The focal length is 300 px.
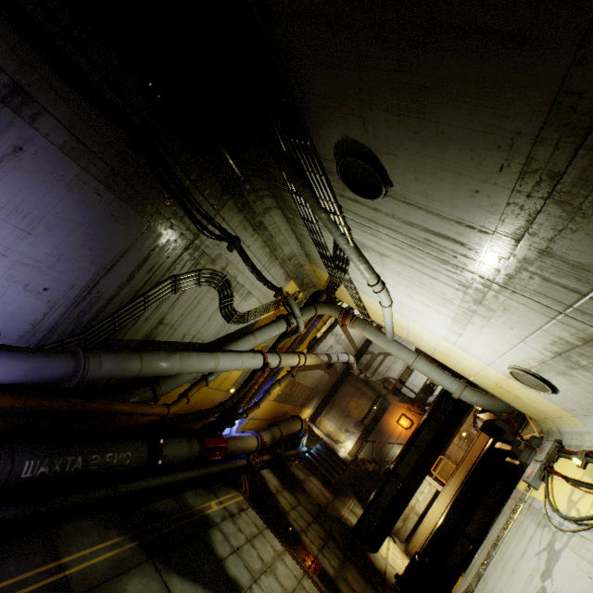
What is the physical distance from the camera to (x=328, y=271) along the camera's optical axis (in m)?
8.68

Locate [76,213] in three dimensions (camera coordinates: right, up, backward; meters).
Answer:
(-3.36, 1.27, -4.53)

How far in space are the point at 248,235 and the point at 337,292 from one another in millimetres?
4265

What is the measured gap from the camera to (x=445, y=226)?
385cm

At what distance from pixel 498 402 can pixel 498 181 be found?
8367 millimetres

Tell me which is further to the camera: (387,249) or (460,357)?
(460,357)

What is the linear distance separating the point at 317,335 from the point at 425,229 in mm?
10761

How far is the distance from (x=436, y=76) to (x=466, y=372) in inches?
322

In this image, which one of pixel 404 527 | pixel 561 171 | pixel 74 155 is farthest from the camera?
pixel 404 527

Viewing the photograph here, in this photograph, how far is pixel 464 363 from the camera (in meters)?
7.98

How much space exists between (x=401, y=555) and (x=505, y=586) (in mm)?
11029

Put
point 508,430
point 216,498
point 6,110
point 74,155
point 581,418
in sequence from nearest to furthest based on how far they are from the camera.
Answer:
1. point 6,110
2. point 74,155
3. point 581,418
4. point 216,498
5. point 508,430

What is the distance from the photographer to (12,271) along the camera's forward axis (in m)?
4.30

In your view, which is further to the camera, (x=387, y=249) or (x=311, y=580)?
(x=311, y=580)

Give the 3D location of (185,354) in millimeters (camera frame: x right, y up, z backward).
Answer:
(-2414, -1263, -6465)

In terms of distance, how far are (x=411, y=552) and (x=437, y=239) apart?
58.5 ft

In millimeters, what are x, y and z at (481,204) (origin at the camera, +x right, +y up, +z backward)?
(1977, 986, -3172)

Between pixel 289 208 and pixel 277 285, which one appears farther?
pixel 277 285

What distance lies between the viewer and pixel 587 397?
5.14 m

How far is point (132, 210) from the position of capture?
5113 millimetres

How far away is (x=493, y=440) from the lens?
12734 millimetres

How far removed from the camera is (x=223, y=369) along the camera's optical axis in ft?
24.6

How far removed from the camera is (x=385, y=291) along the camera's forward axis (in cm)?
695
